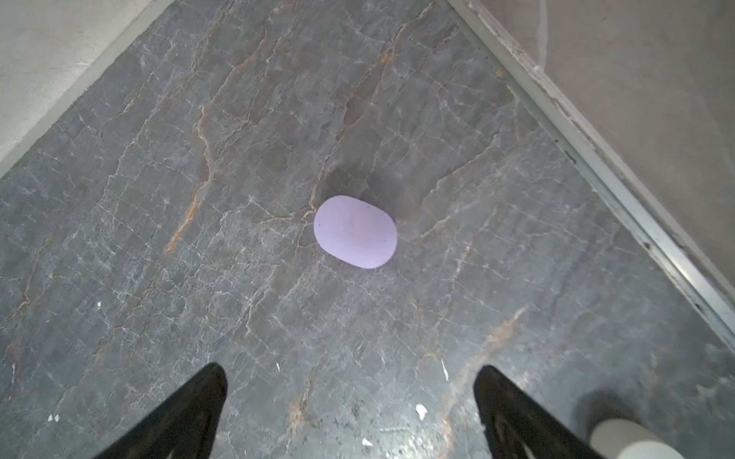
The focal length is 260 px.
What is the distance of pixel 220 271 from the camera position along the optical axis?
0.22 meters

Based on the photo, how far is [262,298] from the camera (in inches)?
8.28

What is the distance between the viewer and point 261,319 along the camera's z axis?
21.0 cm

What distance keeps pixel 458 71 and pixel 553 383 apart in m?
0.22

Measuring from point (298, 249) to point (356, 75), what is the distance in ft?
0.45

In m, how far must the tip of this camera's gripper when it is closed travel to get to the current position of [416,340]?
0.11

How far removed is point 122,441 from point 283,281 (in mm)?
147

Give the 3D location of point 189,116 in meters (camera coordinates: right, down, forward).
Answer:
(-0.142, -0.093, 0.225)

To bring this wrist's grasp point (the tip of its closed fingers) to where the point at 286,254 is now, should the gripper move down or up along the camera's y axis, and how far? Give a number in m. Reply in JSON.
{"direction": "up", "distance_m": 0.032}

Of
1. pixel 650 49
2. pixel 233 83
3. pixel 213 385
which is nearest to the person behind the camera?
pixel 213 385

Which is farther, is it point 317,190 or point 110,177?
point 110,177

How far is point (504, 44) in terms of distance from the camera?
0.646ft

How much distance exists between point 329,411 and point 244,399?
0.07 metres

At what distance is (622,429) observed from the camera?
0.16 metres

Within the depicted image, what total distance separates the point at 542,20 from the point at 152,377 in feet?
1.37

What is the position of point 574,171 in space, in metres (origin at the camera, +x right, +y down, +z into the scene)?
(0.156, -0.038, 0.180)

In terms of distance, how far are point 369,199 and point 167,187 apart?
0.581 feet

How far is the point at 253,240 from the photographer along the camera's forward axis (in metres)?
0.21

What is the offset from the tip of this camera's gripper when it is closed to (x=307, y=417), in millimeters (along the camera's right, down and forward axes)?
(-34, 87, 107)

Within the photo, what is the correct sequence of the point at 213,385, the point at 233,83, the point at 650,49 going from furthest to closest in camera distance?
1. the point at 233,83
2. the point at 650,49
3. the point at 213,385

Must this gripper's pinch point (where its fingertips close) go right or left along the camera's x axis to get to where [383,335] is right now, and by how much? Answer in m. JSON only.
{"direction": "right", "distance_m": 0.025}

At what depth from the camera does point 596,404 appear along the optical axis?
6.80 inches

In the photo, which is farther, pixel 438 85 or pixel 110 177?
pixel 110 177

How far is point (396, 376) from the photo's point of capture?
19.2 centimetres

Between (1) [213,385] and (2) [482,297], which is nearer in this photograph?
(1) [213,385]

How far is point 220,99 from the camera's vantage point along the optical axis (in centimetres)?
22.1

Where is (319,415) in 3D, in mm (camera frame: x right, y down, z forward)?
(-25, 135, 200)
